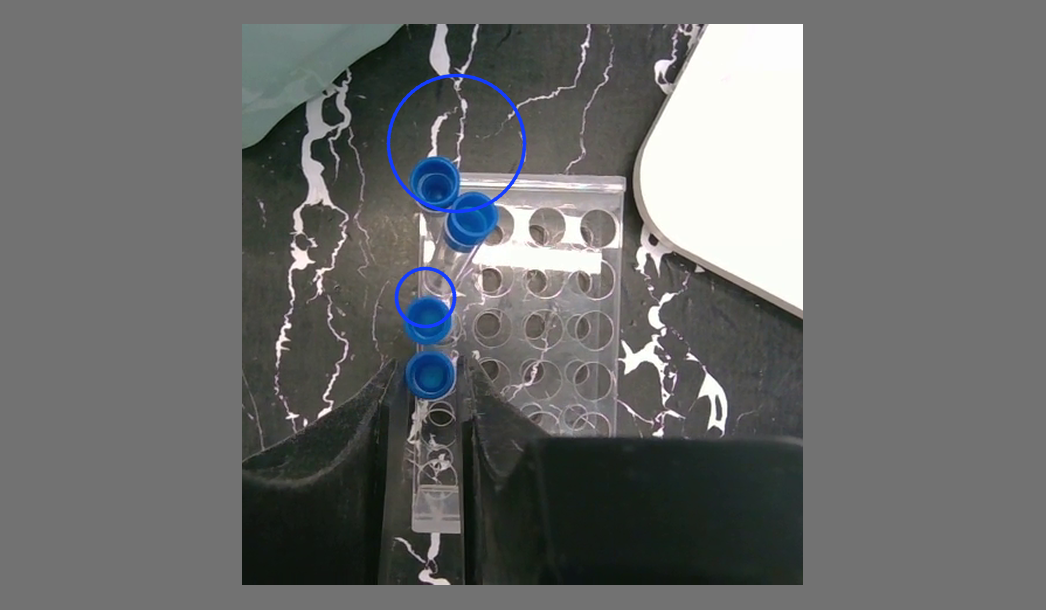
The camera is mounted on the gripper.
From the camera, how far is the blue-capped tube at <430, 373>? It's about 0.137 m away.
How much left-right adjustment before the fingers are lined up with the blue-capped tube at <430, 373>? 0.001 m to the right or so.
